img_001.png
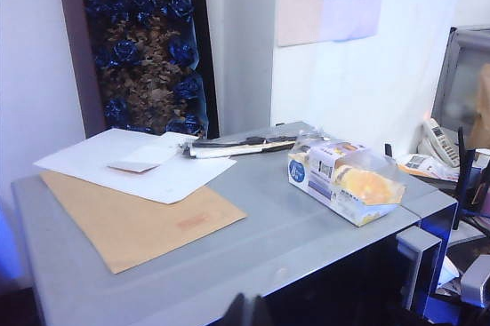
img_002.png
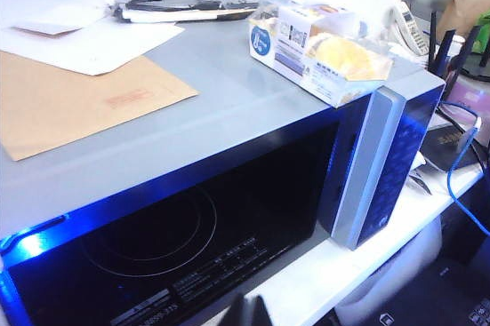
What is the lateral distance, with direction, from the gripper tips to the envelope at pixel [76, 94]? Left 6.3 in
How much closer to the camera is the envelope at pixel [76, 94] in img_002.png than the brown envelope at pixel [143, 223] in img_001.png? 3.7 in
